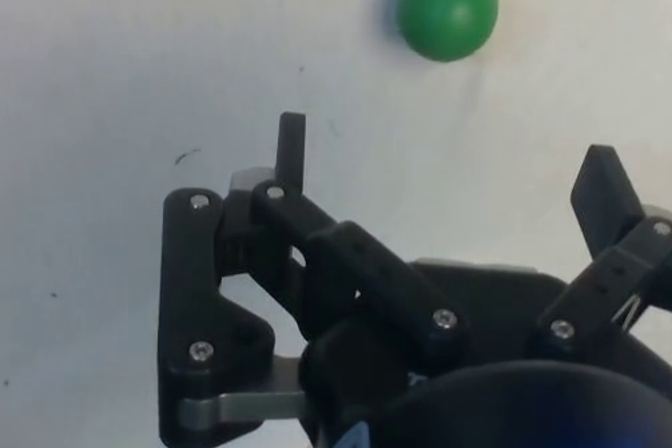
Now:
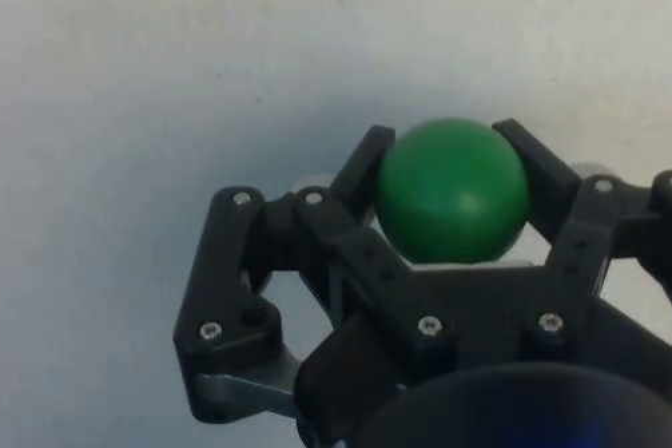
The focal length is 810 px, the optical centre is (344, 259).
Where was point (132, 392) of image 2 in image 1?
[112, 202]
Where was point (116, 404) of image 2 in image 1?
[94, 212]
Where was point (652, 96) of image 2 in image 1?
[608, 6]
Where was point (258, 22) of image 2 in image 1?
out of view
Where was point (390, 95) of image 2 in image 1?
out of view
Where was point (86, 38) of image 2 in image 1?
out of view
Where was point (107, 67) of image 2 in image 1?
out of view
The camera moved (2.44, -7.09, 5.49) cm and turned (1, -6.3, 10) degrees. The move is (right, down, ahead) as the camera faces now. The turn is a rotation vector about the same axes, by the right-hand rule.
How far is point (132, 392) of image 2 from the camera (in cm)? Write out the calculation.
Match in image 1: (112, 202)
Lens distortion: small
Without the rotation = (112, 202) rotated by (-1, 6.3, -10) degrees = (201, 250)
Shift in y = 250 − 392 = -142 px
Pixels from centre = 250 − 259 = -9 px
Depth = (focal length × move down − pixels from centre × move ahead) ÷ shift = (810 × (-7.09) − (-9) × 5.49) ÷ (-142) = (-5742.9 − (-49.41)) ÷ (-142) = -5693.49 ÷ (-142) = 40.1 cm
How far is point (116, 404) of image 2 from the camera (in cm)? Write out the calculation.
Match in image 1: (94, 212)
Lens distortion: small
Without the rotation = (94, 212) rotated by (-1, 6.3, -10) degrees = (185, 262)
Shift in y = 262 − 404 = -142 px
Pixels from centre = 262 − 259 = 3 px
Depth = (focal length × move down − pixels from centre × move ahead) ÷ shift = (810 × (-7.09) − 3 × 5.49) ÷ (-142) = (-5742.9 − 16.47) ÷ (-142) = -5759.37 ÷ (-142) = 40.6 cm
